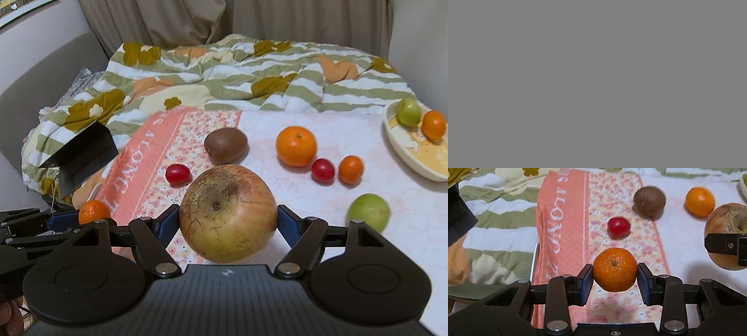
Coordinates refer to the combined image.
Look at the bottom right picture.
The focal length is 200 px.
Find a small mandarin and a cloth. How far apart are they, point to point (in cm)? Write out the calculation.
Small mandarin: pixel (615, 269), depth ≈ 13.6 cm
Cloth: pixel (563, 224), depth ≈ 29.6 cm
Offset across the image ≈ 8.5 cm
Depth offset = 29.6 − 13.6 = 16.0 cm
Total distance = √(offset across the image² + depth offset²) = √(8.5² + 16.0²) = 18.1 cm
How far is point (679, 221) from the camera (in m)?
0.34
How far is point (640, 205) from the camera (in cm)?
31.7
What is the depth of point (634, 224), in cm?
31.6
